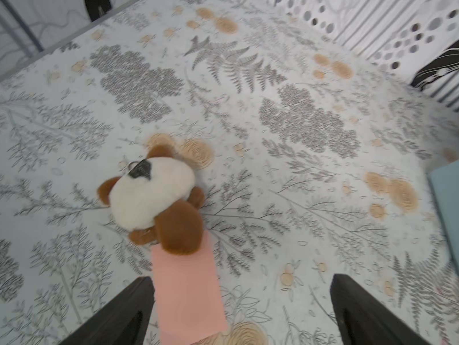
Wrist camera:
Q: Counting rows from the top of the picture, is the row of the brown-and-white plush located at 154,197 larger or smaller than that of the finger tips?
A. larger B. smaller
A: B
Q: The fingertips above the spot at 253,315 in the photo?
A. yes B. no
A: A
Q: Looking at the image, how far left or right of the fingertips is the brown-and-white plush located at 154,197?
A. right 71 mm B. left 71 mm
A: B
